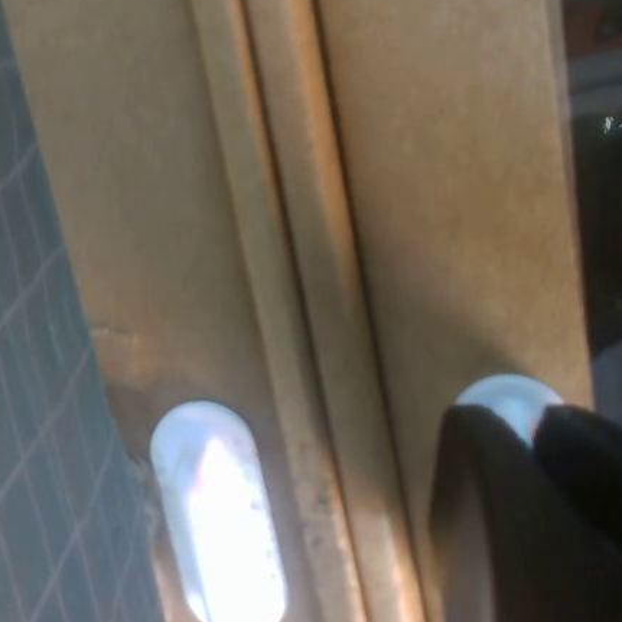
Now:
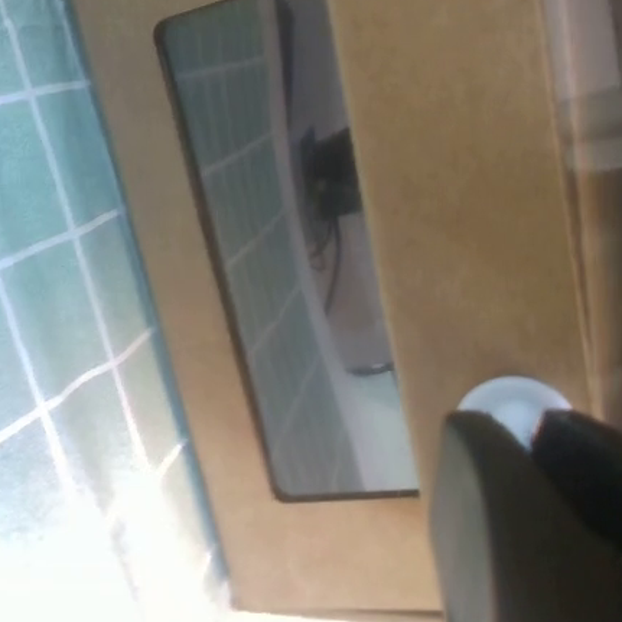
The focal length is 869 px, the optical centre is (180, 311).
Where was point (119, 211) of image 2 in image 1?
out of view
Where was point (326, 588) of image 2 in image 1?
out of view
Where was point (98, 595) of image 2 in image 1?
out of view
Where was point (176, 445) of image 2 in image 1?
out of view
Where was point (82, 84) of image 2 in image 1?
out of view
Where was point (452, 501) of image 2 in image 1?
on the gripper
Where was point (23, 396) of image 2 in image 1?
out of view
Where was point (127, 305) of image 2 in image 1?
out of view
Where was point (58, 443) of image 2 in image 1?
out of view
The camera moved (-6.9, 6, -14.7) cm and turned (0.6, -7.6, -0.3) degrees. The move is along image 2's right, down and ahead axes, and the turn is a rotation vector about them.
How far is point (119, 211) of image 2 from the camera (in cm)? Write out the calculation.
Same point in image 1: out of view, so can't triangulate
Estimated depth ≈ 33.6 cm
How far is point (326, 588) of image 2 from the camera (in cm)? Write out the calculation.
Same point in image 1: out of view, so can't triangulate
Estimated depth ≈ 33.7 cm
